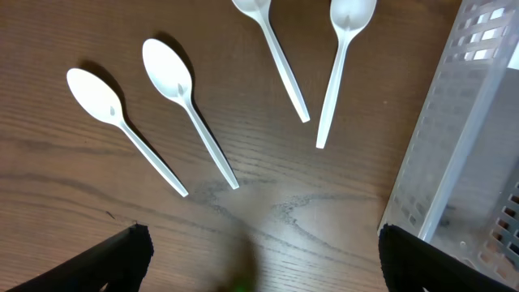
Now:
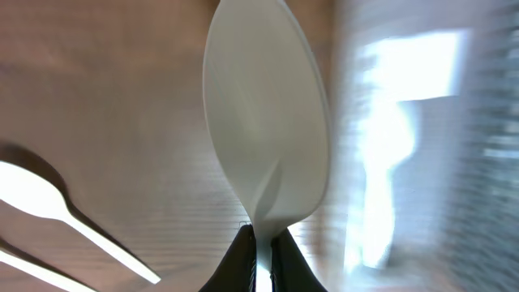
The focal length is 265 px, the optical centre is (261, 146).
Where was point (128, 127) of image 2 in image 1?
[263, 42]
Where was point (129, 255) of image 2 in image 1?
[221, 157]
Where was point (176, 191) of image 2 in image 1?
[281, 107]
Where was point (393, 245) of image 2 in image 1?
[452, 207]
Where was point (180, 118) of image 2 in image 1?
[306, 44]
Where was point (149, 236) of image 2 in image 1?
[244, 143]
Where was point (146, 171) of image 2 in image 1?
[263, 83]
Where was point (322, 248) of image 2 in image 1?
[387, 194]
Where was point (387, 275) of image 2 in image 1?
[438, 237]
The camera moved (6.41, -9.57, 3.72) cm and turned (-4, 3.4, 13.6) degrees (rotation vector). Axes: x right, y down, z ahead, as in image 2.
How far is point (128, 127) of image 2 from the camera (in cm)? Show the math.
In image 1: (263, 42)
Lens distortion: small
Corrected for the turn = (263, 42) rotated by (4, -3.4, -13.6) degrees = (220, 24)
Disparity in y = 24 - 127 = -103 px
Pixels from centre = 24 - 146 = -122 px
Depth = (focal length × move down - pixels from centre × move ahead) / disparity = (265 × (-9.57) - (-122) × 3.72) / (-103) = (-2536.05 - (-453.84)) / (-103) = -2082.21 / (-103) = 20.2 cm
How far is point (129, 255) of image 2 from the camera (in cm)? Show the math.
In image 1: (221, 157)
Lens distortion: small
Corrected for the turn = (221, 157) rotated by (4, -3.4, -13.6) degrees = (207, 150)
Disparity in y = 150 - 255 = -105 px
Pixels from centre = 150 - 146 = 4 px
Depth = (focal length × move down - pixels from centre × move ahead) / disparity = (265 × (-9.57) - 4 × 3.72) / (-105) = (-2536.05 - 14.88) / (-105) = -2550.93 / (-105) = 24.3 cm
